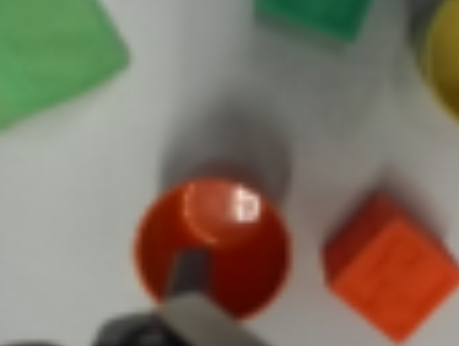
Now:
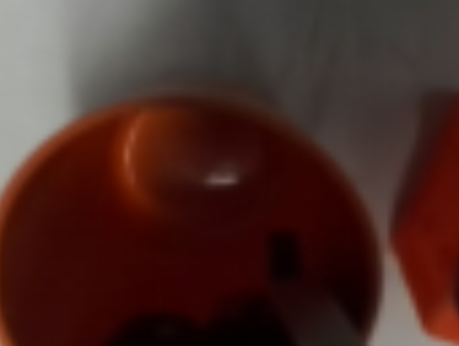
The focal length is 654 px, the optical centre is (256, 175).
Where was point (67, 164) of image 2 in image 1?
[164, 202]
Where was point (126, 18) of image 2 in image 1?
[194, 134]
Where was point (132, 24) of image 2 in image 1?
[196, 137]
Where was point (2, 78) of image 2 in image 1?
[129, 156]
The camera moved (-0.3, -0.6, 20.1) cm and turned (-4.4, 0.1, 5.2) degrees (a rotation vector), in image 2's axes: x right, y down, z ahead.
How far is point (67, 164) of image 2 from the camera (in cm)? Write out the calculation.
Same point in image 1: (164, 202)
Lens distortion: small
Without the rotation = (164, 202) rotated by (4.4, -0.1, -5.2) degrees = (163, 160)
Disparity in x = 163 - 67 = 96 px
Pixels from centre = 163 - 256 = -93 px
Depth = (focal length · move right - pixels from centre · move ahead) / disparity = (654 · (-0.3) - (-93) · 20.1) / 96 = (-196.2 - (-1869.3)) / 96 = 1673.1 / 96 = 17.4 cm
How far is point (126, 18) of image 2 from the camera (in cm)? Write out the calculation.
Same point in image 1: (194, 134)
Lens distortion: small
Without the rotation = (194, 134) rotated by (4.4, -0.1, -5.2) degrees = (187, 89)
Disparity in y = 89 - 18 = 71 px
Pixels from centre = 89 - 175 = -86 px
Depth = (focal length · move down - pixels from centre · move ahead) / disparity = (654 · (-0.6) - (-86) · 20.1) / 71 = (-392.4 - (-1728.6)) / 71 = 1336.2 / 71 = 18.8 cm
